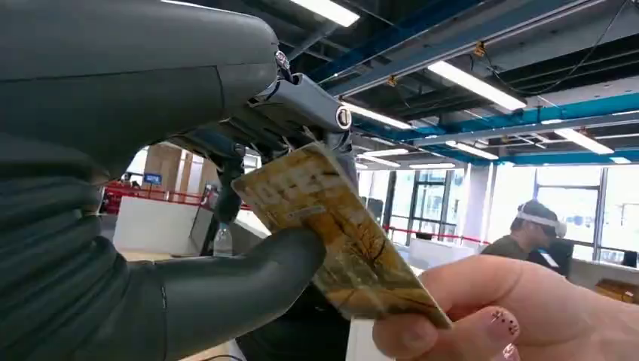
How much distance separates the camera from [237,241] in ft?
3.73

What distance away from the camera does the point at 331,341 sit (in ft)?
1.98

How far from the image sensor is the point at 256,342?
0.63 m

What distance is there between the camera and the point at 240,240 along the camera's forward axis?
1127 millimetres

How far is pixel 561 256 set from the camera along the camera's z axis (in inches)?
87.86
